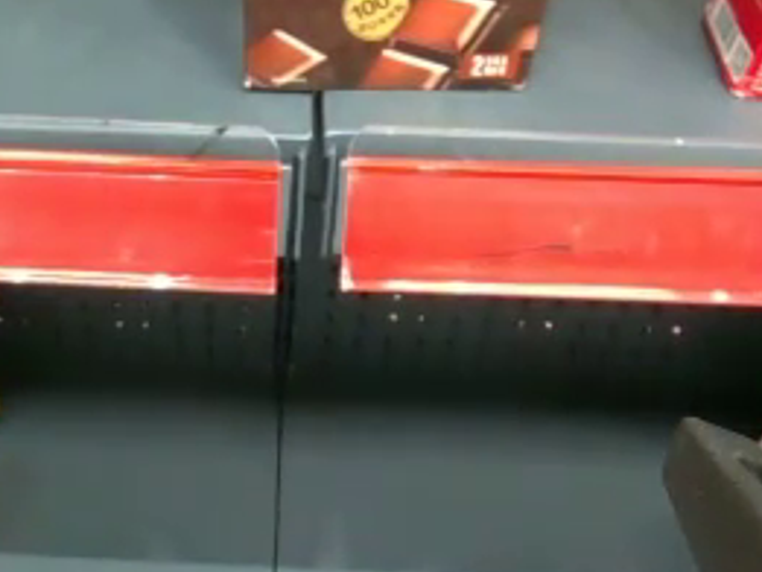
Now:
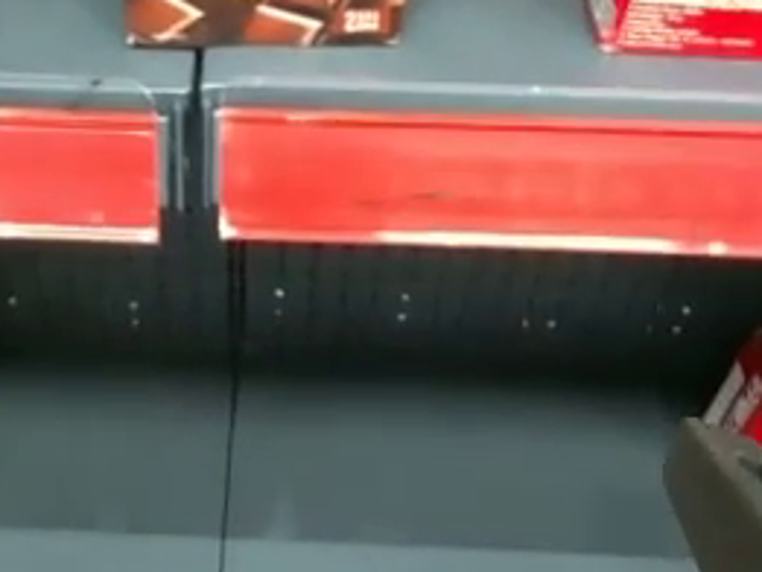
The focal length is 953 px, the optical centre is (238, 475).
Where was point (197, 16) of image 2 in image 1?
[319, 59]
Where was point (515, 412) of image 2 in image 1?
[566, 438]
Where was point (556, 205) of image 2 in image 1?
[690, 258]
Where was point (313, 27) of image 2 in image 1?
[439, 72]
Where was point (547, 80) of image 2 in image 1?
[683, 129]
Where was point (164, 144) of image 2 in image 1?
[287, 193]
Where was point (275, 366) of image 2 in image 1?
[321, 390]
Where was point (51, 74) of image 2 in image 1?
[168, 120]
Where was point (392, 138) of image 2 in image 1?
[526, 189]
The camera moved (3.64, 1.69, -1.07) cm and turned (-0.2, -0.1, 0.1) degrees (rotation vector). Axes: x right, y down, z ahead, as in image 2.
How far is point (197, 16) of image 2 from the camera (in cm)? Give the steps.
In image 1: (319, 59)
Lens distortion: small
Without the rotation = (319, 59) rotated by (0.2, 0.1, -0.1) degrees = (320, 55)
Disparity in x = 320 - 197 = 123 px
Pixels from centre = 320 - 238 = 82 px
Depth = (focal length · move right - pixels from centre · move ahead) / disparity = (953 · 3.64 - 82 · (-1.07)) / 123 = (3468.92 - (-87.74)) / 123 = 3556.66 / 123 = 28.9 cm
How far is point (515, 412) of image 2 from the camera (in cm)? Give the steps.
In image 1: (566, 438)
Lens distortion: small
Without the rotation = (566, 438) rotated by (0.2, 0.1, -0.1) degrees = (568, 434)
Disparity in x = 568 - 515 = 53 px
Pixels from centre = 568 - 238 = 330 px
Depth = (focal length · move right - pixels from centre · move ahead) / disparity = (953 · 3.64 - 330 · (-1.07)) / 53 = (3468.92 - (-353.1)) / 53 = 3822.02 / 53 = 72.1 cm
